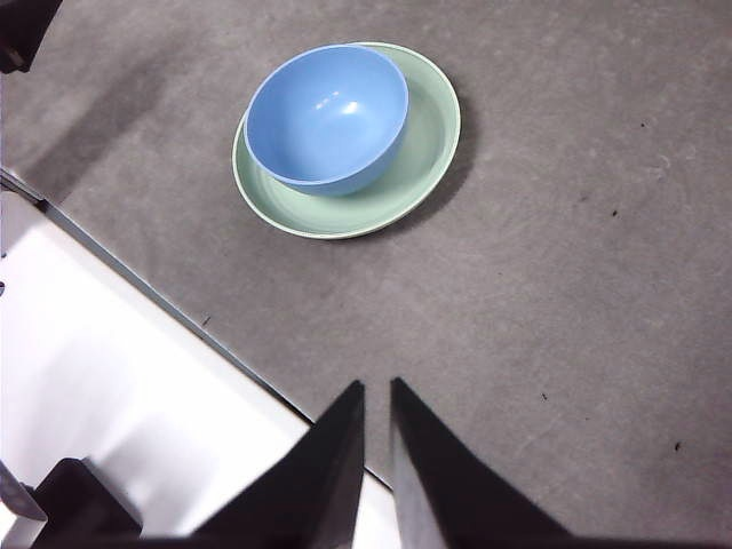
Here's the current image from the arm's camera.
shallower of the bowl at (328, 114) and point (618, 313):
point (618, 313)
shallower of point (620, 31) and point (327, 503):
point (327, 503)
shallower of point (511, 499) and point (542, 414):
point (511, 499)
